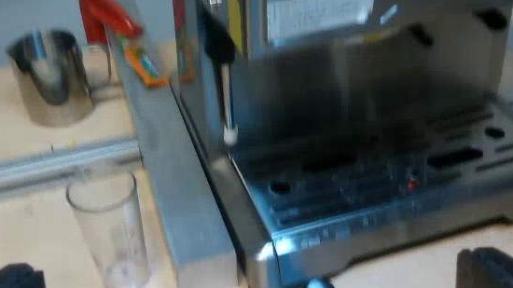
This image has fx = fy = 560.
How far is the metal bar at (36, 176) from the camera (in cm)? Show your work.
Real size: about 3.5 cm
Edges: (32, 157), (39, 189)
Size in the image = sqrt((39 - 32)^2 + (189 - 157)^2) = 33 px
Distance = focal length * real size / size in the image = 560 * 3.5 / 33 = 59.4 cm
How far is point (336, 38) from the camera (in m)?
0.35
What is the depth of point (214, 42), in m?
0.46
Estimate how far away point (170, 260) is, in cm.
47.1
